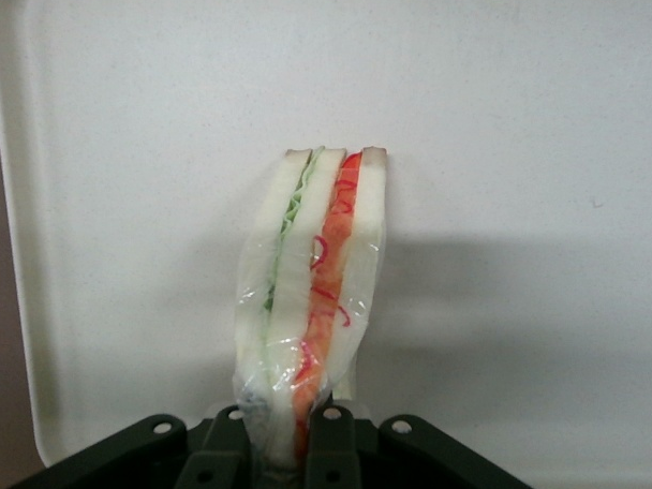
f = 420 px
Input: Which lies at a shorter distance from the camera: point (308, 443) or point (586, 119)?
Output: point (308, 443)
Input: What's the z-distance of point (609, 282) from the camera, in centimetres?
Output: 20.8 centimetres
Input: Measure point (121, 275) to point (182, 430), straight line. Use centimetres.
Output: 12.1 centimetres
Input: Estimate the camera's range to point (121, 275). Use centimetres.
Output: 20.7 centimetres
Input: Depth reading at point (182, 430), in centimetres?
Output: 11.0 centimetres
